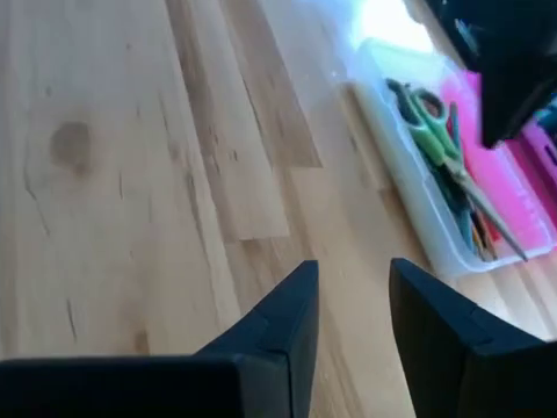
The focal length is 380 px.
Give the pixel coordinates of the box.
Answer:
[438, 174]

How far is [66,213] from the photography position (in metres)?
0.18

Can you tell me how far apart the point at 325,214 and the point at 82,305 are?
0.15 metres

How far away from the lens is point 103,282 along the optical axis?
17.2 cm

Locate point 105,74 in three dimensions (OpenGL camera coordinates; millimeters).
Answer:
(-98, 76, -225)

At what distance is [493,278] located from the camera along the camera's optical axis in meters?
0.30

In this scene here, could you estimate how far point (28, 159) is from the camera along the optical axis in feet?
0.60

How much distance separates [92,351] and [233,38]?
23.6 cm

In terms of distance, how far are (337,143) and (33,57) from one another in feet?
0.64

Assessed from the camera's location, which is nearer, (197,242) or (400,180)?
(197,242)

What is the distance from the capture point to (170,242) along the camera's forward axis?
7.64 inches

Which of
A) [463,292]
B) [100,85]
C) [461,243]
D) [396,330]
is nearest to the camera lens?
[396,330]

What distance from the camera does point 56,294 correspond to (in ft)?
0.53

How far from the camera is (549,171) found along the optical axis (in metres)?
0.41

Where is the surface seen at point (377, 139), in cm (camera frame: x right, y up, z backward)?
(8.3, 5.7, -30.7)

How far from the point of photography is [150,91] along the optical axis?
0.23m

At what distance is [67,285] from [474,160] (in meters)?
0.35

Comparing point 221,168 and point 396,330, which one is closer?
point 396,330
